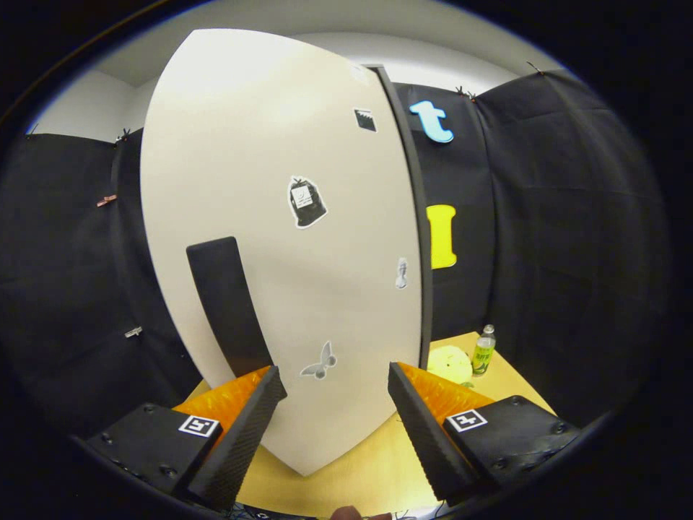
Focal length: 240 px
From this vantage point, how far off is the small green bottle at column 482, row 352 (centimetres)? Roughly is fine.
Roughly 57 centimetres
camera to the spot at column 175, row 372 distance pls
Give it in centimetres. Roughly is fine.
Roughly 66 centimetres
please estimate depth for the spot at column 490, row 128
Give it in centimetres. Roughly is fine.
Roughly 81 centimetres
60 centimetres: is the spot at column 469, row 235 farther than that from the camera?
Yes
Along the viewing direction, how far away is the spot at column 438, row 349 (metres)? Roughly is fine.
Roughly 0.66 metres
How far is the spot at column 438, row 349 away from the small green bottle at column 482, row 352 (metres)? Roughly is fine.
Roughly 0.15 metres
